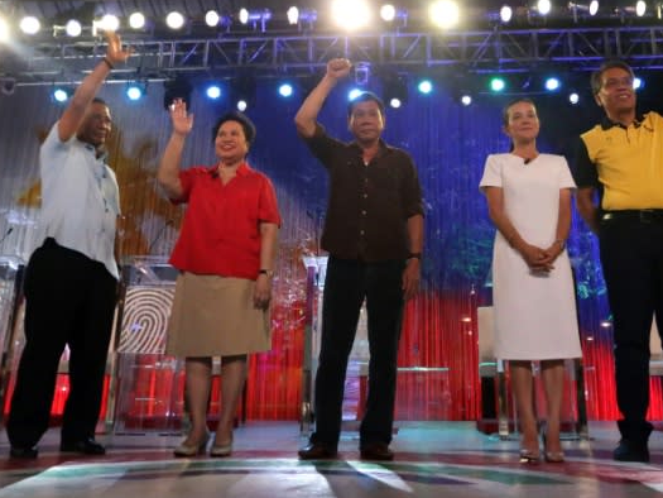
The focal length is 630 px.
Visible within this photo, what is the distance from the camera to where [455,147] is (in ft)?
25.0

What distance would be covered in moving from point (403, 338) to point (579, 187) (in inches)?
189

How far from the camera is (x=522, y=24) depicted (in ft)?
21.3

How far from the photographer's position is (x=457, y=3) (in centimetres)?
651

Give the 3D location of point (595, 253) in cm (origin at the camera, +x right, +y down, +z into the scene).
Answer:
(295, 5, 684)

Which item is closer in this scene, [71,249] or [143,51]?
[71,249]

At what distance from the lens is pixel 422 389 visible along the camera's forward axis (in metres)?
6.65

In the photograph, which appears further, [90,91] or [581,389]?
[581,389]

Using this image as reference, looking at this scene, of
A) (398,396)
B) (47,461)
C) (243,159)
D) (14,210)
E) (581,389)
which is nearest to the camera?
(47,461)

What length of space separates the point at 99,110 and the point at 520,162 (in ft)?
5.55

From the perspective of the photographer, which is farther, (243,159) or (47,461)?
(243,159)

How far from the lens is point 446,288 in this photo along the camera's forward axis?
707 centimetres

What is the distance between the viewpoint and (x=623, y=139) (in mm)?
2296

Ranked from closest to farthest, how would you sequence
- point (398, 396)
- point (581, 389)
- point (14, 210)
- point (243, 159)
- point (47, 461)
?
point (47, 461) → point (243, 159) → point (581, 389) → point (398, 396) → point (14, 210)

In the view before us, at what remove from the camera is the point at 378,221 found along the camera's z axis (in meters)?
2.37

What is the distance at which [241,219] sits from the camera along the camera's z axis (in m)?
2.42

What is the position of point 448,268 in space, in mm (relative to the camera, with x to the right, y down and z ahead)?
(1346, 223, 7123)

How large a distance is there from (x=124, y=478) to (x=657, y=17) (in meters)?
6.54

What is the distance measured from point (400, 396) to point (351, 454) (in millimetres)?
4254

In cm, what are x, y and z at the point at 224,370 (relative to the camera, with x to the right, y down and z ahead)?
(-39, 45, 238)

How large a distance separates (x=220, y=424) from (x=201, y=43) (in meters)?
6.00

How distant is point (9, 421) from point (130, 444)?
718mm

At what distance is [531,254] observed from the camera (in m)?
2.12
